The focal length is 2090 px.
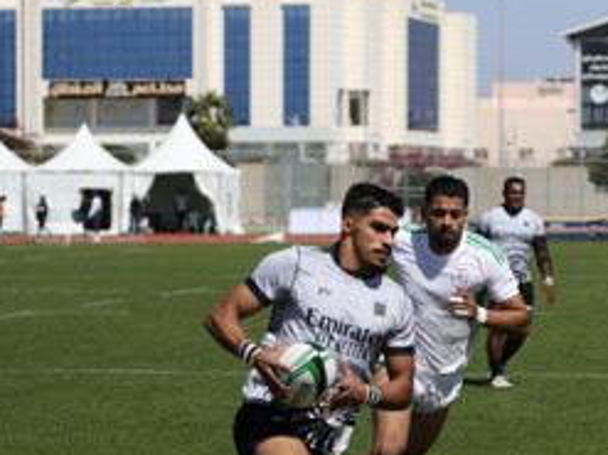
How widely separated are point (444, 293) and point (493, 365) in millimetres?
9227

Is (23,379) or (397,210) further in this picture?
(23,379)

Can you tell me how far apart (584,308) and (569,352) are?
8714 millimetres

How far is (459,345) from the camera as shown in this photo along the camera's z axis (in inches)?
434

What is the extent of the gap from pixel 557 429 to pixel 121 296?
66.8ft

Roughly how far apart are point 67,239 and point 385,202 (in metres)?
61.2

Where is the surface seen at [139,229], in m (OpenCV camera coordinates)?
(-5.84, 0.10, 74.93)

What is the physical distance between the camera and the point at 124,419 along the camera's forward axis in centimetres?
1752

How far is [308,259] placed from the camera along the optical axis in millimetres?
8194

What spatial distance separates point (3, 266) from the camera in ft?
158

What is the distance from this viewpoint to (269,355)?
7.75 m

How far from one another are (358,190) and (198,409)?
34.0ft

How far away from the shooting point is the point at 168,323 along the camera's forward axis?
29.5 m

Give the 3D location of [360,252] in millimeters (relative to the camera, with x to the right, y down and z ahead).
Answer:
(219, 95, 8109)

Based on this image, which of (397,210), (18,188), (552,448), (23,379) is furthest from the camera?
(18,188)

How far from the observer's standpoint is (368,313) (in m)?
8.19

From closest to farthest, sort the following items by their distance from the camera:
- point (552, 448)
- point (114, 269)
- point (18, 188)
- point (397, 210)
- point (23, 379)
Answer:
point (397, 210), point (552, 448), point (23, 379), point (114, 269), point (18, 188)

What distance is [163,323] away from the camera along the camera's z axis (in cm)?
2946

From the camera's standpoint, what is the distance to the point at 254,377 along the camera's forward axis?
8082 millimetres

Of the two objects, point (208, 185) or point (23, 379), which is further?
point (208, 185)

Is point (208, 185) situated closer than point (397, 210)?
No

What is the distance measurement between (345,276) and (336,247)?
21 centimetres

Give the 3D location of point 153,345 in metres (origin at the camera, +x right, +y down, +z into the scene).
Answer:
(-1.81, 1.43, 25.45)
